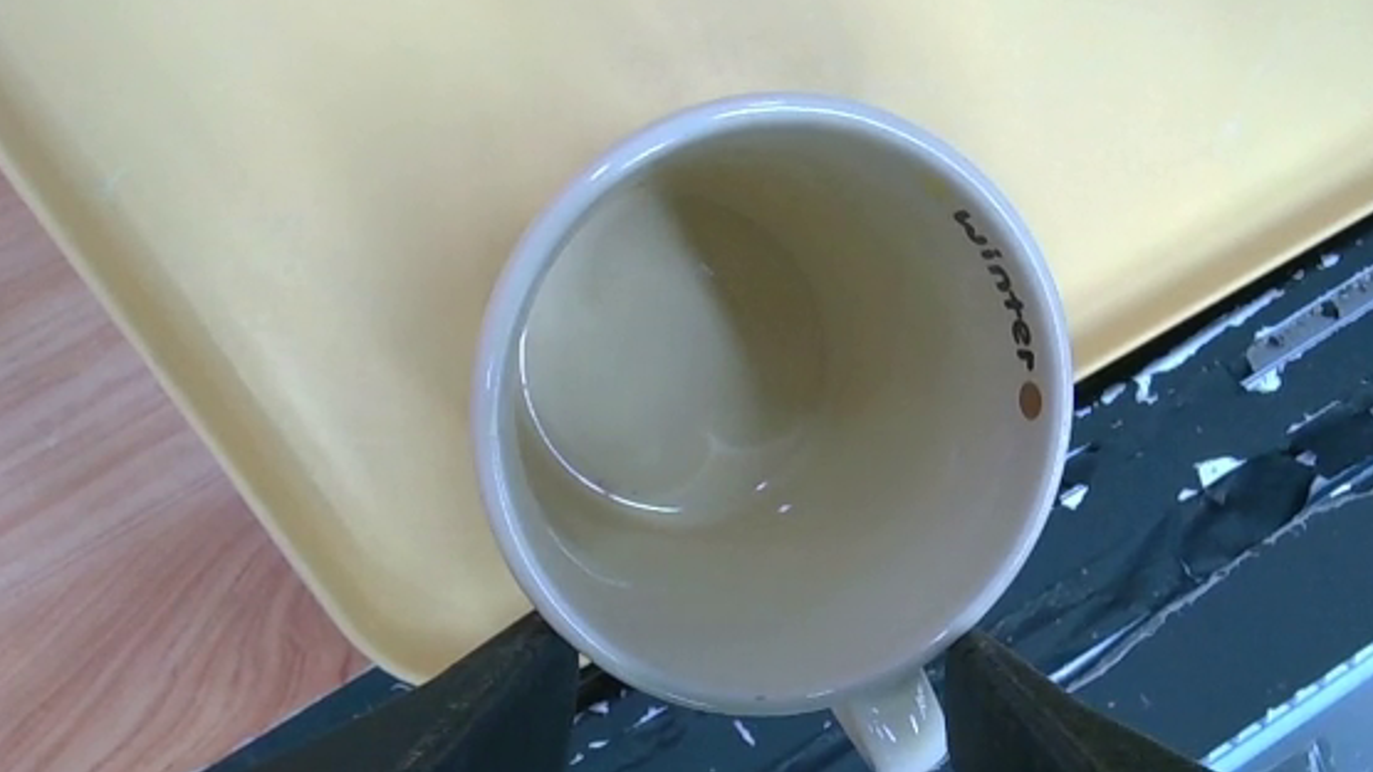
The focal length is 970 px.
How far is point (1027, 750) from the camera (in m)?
0.104
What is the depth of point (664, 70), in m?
0.196
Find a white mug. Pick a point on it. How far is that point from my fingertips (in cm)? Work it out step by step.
Where the fingertips would meet: at (757, 644), depth ≈ 14.9 cm
White mug: at (773, 389), depth ≈ 21.0 cm
Forward = object depth - fingertip depth = 21.0 - 14.9 = 6.1 cm
Right of the fingertips ≈ 0.3 cm
Down from the fingertips ≈ -4.7 cm
Total distance = √(forward² + right² + down²) = √(6.1² + 0.3² + (-4.7)²) = 7.7 cm
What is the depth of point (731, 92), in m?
0.201
